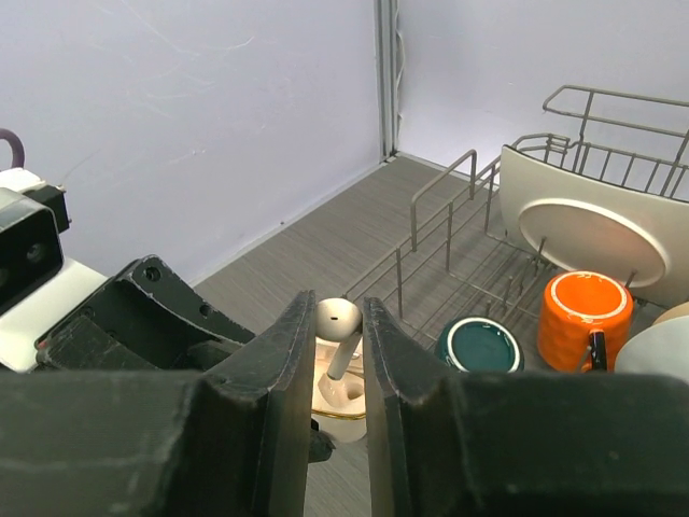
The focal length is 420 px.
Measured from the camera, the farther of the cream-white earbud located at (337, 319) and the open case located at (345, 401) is the open case.
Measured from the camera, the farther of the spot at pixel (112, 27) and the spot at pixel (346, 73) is the spot at pixel (346, 73).
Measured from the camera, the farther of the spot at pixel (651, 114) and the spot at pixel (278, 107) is the spot at pixel (278, 107).
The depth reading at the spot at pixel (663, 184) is 599 millimetres.
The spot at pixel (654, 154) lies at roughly 600 millimetres from the camera.
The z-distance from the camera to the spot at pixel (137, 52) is 538 millimetres.
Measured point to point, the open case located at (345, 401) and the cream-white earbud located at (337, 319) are 54 millimetres apart.
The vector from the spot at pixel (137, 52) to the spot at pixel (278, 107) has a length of 240 millimetres.
